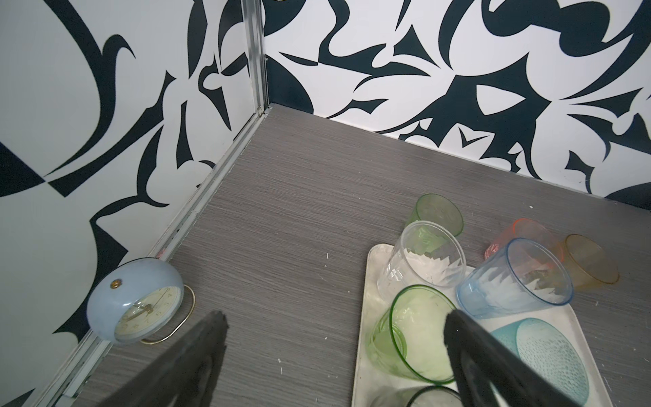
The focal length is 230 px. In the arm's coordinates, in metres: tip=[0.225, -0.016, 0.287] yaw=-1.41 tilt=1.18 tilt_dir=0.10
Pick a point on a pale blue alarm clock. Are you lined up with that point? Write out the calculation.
Pale blue alarm clock: at (135, 302)
Going straight down, the gripper lands at: (298, 376)
Error right in the picture ≈ -0.187 m
Error up in the picture ≈ 0.053 m
Picture right, in the arm's axes = (cos(yaw), sin(yaw)) = (cos(-1.41), sin(-1.41)) = (0.160, -0.987)
Picture up, in the arm's axes = (-sin(yaw), cos(yaw)) = (0.987, 0.160)
Move = error right · picture right + error up · picture up = -0.187 · (0.160, -0.987) + 0.053 · (0.987, 0.160) = (0.022, 0.193) m
Target = tip + move = (0.225, -0.016) + (0.022, 0.193) = (0.247, 0.177) m
Length of the move = √(0.022² + 0.193²) = 0.194 m
Lined up (within 0.02 m)? 0.194 ≥ 0.02, so no
